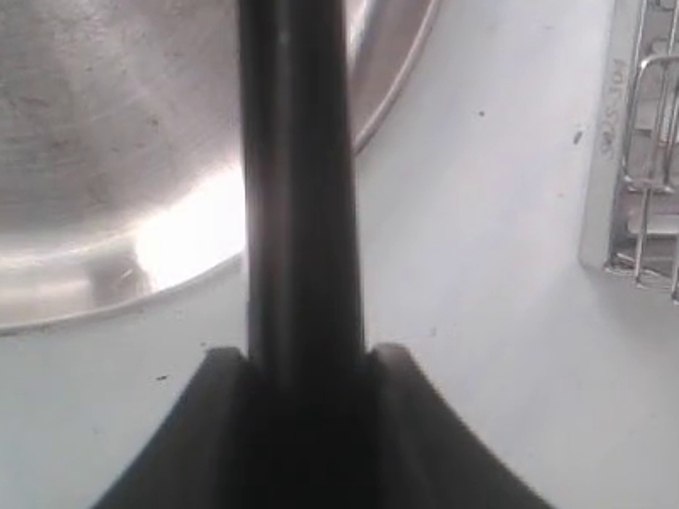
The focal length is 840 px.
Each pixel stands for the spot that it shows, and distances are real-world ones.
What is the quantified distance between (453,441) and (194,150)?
0.550 feet

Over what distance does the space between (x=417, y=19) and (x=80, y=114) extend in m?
0.105

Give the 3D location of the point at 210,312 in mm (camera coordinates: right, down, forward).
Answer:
(-39, 18, 254)

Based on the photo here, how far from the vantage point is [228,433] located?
0.310 feet

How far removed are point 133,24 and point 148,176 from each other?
4.2 centimetres

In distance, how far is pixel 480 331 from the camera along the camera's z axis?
0.936 ft

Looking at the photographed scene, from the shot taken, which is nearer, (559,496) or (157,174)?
(157,174)

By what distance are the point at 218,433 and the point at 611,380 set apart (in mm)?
238

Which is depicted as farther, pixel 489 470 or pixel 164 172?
pixel 164 172

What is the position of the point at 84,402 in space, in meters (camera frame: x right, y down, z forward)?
(-0.076, 0.044, 0.248)

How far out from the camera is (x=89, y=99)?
229mm

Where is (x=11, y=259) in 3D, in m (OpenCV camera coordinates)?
(-0.092, 0.001, 0.232)

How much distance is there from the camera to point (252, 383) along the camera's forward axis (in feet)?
0.354

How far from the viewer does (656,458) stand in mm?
313

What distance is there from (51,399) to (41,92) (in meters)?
0.089

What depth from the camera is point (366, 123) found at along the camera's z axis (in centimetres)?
25.7

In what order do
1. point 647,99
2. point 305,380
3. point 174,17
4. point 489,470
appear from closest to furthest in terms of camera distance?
point 489,470, point 305,380, point 174,17, point 647,99

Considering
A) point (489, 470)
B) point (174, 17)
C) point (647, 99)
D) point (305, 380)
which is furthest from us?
point (647, 99)

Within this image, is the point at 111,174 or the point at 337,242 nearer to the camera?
the point at 337,242

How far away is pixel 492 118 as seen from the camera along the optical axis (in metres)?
0.271

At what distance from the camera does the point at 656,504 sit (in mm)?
316

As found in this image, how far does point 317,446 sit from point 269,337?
0.017 meters

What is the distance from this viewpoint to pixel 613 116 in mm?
282
